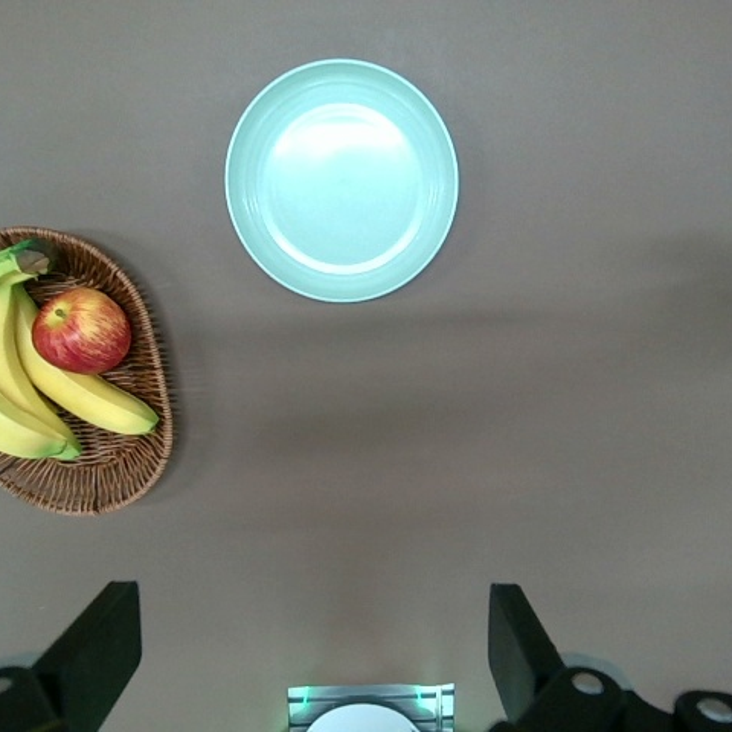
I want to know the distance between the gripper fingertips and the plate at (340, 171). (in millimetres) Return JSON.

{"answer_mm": 426}

